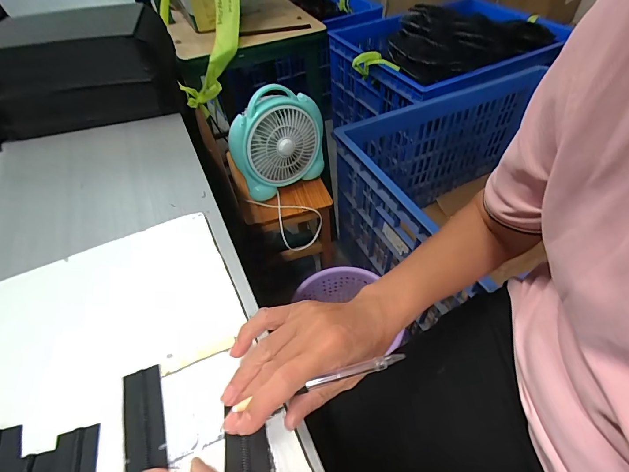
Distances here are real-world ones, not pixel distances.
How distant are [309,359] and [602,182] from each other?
22.5 centimetres

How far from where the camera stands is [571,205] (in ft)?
0.794

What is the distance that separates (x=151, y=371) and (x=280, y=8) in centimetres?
89.0

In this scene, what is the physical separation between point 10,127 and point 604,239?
736 millimetres

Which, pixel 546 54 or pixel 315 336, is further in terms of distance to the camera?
pixel 546 54

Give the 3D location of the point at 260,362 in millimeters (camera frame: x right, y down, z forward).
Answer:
(-42, 98, 270)

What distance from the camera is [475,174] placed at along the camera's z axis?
1.351 m

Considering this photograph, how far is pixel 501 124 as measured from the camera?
4.024ft

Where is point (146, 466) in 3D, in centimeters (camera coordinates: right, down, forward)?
(-12.0, 16.5, 24.9)

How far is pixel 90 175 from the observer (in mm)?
477

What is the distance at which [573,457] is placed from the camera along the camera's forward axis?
27.5 cm

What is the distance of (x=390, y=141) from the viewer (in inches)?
43.46

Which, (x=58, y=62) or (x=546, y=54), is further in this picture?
(x=546, y=54)

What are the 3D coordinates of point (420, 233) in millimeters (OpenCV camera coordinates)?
(235, -5, 771)

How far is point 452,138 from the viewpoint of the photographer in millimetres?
1187

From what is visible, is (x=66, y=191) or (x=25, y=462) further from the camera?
(x=66, y=191)

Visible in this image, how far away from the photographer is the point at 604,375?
24.6 cm

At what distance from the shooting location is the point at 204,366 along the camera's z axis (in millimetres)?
296

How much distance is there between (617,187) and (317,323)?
216 mm

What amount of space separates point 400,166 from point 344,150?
0.959ft

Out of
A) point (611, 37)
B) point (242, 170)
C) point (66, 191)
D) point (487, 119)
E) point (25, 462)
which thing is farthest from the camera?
point (487, 119)

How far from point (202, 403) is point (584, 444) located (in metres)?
0.297

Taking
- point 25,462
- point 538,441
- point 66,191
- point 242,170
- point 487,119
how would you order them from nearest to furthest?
point 25,462
point 538,441
point 66,191
point 242,170
point 487,119
